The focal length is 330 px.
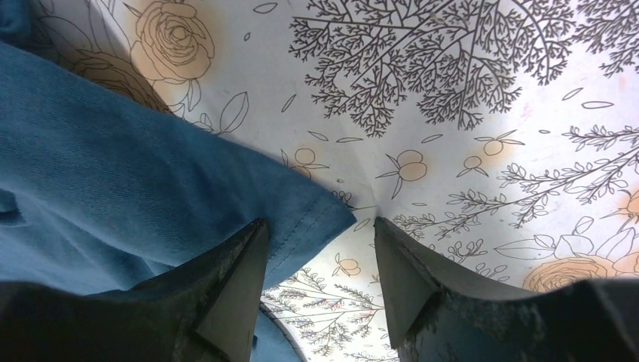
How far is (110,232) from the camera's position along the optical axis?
4.49 inches

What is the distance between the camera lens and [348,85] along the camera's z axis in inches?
4.45

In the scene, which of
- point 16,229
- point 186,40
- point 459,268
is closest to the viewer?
point 459,268

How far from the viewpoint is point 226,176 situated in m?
0.14

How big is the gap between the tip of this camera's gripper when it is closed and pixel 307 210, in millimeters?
11

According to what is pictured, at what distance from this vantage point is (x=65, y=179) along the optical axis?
10.4 cm

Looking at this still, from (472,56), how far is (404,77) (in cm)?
2.2

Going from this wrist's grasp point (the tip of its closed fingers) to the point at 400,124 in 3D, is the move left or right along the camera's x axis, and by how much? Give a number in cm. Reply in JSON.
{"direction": "right", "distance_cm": 2.9}

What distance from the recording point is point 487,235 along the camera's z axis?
0.480 ft

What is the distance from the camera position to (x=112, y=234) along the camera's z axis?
114 mm

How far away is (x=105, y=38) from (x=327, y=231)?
114 mm

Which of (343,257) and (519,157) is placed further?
(343,257)

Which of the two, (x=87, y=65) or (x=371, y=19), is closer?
(x=371, y=19)

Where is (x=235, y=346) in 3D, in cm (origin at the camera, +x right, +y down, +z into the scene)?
(-2.6, 4.7, 9.5)

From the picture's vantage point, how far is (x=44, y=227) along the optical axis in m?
0.15

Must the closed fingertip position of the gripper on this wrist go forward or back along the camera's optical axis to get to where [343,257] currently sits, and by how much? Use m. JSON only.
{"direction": "forward", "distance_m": 0.019}

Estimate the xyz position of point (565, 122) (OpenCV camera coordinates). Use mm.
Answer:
(84, -21, 111)

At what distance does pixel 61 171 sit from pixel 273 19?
0.273 feet

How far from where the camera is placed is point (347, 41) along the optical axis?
10.4cm

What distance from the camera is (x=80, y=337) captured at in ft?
0.13

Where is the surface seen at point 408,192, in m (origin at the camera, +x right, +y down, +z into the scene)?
(0.036, 0.003, 0.138)

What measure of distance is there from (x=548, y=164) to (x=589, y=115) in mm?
21

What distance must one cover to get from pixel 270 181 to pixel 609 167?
0.426ft

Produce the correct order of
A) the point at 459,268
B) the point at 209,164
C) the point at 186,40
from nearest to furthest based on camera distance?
the point at 459,268, the point at 186,40, the point at 209,164

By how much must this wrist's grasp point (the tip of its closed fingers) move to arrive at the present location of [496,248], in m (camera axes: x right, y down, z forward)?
(0.082, 0.011, 0.001)

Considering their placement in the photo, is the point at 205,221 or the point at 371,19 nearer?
the point at 371,19

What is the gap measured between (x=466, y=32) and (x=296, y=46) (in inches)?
2.09
